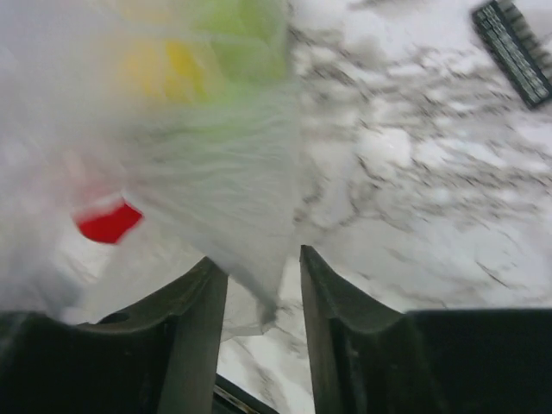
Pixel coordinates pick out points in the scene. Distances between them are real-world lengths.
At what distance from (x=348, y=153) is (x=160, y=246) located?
7.51 inches

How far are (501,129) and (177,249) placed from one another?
0.274 meters

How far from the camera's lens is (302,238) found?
11.59 inches

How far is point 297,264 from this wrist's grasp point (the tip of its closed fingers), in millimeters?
154

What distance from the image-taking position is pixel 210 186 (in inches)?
11.41

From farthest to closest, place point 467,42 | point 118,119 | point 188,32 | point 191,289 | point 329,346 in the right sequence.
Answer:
point 118,119
point 188,32
point 467,42
point 191,289
point 329,346

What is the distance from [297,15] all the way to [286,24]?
11mm

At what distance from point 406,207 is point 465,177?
0.147 ft

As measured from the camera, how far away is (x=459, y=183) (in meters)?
0.238

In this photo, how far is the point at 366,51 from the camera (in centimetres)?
26.1

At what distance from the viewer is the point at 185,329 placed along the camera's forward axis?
0.078 meters

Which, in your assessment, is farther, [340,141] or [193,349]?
[340,141]

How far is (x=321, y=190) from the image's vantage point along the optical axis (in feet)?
0.934

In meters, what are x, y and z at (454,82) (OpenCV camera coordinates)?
(0.124, -0.089, 0.236)

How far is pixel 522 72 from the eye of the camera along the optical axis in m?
0.211

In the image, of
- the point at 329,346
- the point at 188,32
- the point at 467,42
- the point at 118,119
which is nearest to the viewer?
the point at 329,346

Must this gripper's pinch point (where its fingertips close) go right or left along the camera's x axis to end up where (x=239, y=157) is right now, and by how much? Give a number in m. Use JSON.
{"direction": "left", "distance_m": 0.027}

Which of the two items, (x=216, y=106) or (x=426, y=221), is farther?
(x=216, y=106)

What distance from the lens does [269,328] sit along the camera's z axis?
316mm

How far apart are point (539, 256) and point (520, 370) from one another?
0.242 m

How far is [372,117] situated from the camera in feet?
0.861

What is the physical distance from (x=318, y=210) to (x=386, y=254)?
6.5 cm

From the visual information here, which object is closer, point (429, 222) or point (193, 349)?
point (193, 349)

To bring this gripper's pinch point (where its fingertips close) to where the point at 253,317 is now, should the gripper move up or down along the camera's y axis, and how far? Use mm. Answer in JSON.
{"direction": "down", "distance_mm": 84}

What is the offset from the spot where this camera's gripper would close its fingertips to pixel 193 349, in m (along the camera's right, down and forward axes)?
(-0.015, 0.016, -0.063)

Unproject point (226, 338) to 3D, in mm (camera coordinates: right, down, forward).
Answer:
(-52, 130, 337)

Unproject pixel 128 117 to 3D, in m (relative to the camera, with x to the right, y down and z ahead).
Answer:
(-0.141, -0.086, 0.316)
